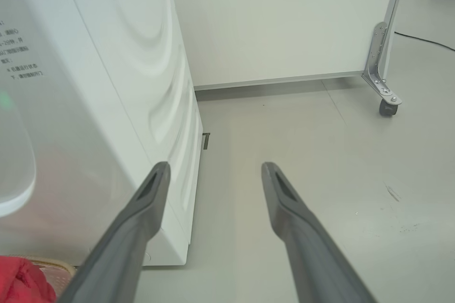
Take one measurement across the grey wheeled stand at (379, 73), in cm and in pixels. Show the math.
Actual size: about 25.7 cm
Endpoints: (372, 36), (387, 116)
Apparent size = sqrt((387 - 372)^2 + (116 - 36)^2) = 81 px
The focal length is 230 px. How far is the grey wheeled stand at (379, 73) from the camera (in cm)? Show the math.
Distance = focal length * actual size / apparent size = 230 * 25.7 / 81 = 73.0 cm
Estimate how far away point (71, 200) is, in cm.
31.2
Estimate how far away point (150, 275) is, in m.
0.49
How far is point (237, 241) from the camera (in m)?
0.52
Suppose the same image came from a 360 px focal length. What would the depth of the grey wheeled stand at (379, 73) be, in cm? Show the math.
Distance = focal length * actual size / apparent size = 360 * 25.7 / 81 = 114.2 cm
